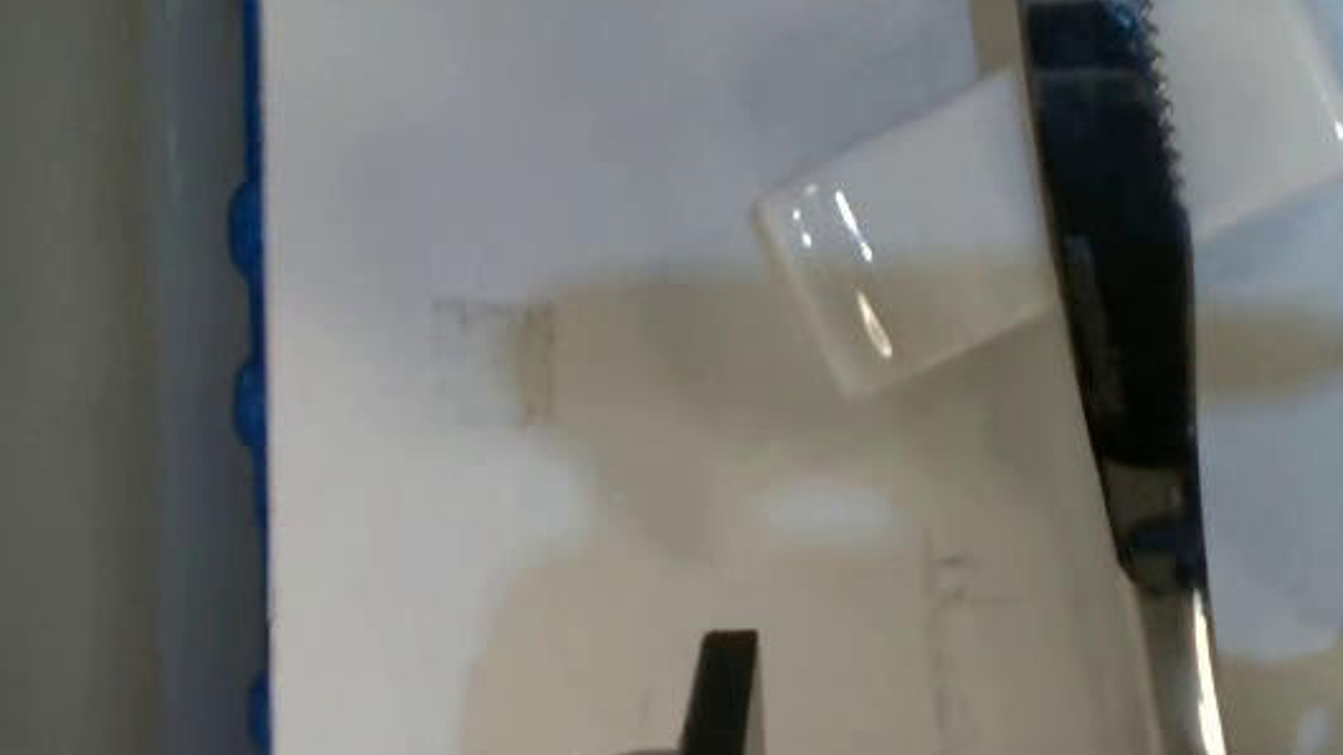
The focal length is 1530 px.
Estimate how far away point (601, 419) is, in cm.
22.8
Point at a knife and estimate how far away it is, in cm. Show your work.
Position in the image: (1101, 115)
Edge pixels: (1075, 363), (1193, 344)
Apparent size = √((1193 − 1075)² + (363 − 344)²) = 120 px
Actual size ≈ 1.5 cm
Distance from the camera = focal length × actual size ÷ apparent size = 1530 × 1.5 ÷ 120 = 19.1 cm
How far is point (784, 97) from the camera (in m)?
0.22
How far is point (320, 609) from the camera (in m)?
0.24
